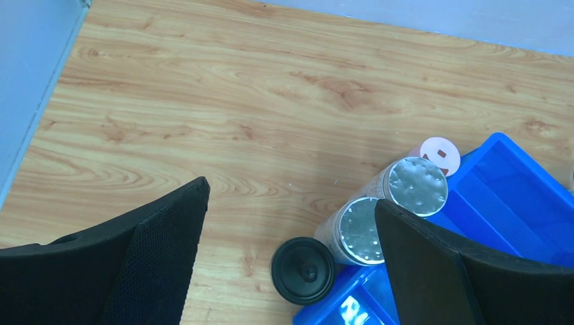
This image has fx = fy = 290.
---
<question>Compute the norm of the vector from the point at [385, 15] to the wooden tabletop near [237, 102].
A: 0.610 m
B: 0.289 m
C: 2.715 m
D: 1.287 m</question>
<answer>B: 0.289 m</answer>
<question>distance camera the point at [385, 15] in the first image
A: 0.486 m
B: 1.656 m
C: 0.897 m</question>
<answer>A: 0.486 m</answer>
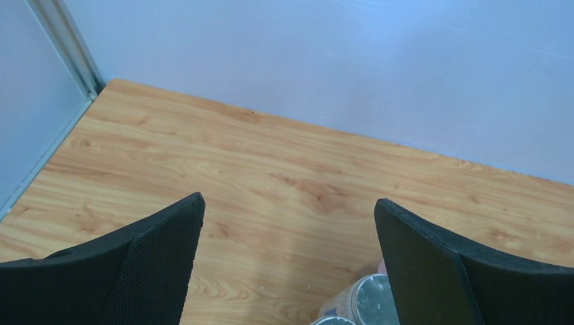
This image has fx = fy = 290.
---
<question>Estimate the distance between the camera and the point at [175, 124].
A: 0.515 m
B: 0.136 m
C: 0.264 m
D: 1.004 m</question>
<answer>A: 0.515 m</answer>
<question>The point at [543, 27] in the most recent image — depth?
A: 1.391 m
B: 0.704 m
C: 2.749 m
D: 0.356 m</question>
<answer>D: 0.356 m</answer>
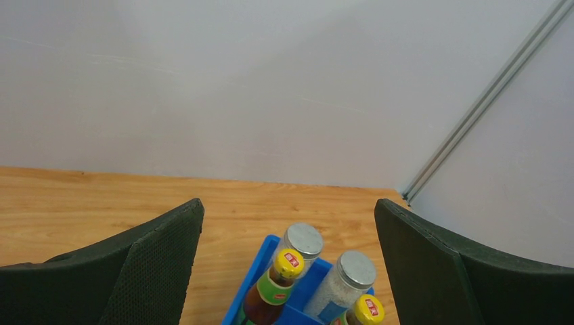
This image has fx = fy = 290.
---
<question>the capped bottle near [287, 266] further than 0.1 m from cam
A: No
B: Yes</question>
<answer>B: Yes</answer>
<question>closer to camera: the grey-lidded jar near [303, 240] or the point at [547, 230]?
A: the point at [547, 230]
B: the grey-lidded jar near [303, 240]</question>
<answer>B: the grey-lidded jar near [303, 240]</answer>
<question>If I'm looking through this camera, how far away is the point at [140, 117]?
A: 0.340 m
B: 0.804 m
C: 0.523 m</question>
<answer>C: 0.523 m</answer>
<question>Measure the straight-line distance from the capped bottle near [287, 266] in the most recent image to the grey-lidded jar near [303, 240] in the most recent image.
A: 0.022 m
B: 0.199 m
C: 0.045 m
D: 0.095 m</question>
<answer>D: 0.095 m</answer>
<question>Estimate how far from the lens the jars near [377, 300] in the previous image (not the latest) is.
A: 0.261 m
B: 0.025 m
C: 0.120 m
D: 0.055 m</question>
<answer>A: 0.261 m</answer>
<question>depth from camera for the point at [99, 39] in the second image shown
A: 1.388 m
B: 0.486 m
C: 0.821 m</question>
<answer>B: 0.486 m</answer>
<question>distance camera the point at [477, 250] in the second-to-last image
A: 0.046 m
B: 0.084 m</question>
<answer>B: 0.084 m</answer>
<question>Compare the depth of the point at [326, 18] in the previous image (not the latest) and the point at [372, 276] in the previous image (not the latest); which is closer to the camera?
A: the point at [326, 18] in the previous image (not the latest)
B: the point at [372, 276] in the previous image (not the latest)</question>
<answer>B: the point at [372, 276] in the previous image (not the latest)</answer>
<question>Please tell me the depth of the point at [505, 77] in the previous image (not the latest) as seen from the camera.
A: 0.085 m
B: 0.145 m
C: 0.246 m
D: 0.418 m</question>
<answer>D: 0.418 m</answer>
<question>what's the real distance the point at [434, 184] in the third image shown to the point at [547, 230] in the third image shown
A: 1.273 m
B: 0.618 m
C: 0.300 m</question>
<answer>C: 0.300 m</answer>
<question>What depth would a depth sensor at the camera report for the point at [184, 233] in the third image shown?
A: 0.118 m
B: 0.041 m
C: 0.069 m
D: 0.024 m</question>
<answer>A: 0.118 m</answer>
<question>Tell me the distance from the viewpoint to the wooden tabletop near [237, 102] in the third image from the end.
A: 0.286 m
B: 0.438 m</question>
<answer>B: 0.438 m</answer>
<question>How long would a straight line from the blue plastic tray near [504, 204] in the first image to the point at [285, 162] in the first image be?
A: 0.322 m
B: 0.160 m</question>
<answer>A: 0.322 m</answer>
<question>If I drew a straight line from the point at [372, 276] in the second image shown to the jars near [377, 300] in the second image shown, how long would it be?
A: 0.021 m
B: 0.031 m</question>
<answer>A: 0.021 m</answer>
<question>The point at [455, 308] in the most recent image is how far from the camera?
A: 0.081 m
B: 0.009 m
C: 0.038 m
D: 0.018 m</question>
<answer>A: 0.081 m</answer>
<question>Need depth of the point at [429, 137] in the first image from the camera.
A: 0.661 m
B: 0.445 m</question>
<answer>B: 0.445 m</answer>
